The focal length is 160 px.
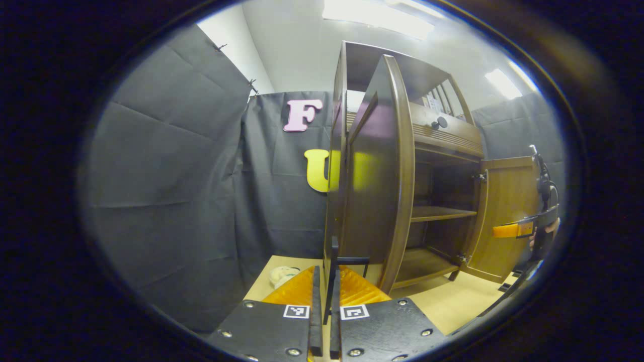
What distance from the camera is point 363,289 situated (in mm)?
76

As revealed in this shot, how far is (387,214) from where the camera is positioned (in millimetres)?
95

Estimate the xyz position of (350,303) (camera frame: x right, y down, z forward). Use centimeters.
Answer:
(1.5, 7.2, 6.1)

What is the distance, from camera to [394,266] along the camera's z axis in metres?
0.082

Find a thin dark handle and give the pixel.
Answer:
[334, 266]

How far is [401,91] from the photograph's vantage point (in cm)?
8.2

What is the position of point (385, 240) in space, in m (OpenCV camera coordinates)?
(0.041, 0.042, 0.092)

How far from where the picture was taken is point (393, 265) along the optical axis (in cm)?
8.2

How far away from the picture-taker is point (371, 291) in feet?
0.235

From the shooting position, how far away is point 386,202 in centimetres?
9.9

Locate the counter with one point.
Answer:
(453,306)

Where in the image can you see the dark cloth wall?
[166,191]

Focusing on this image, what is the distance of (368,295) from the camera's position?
0.224 feet
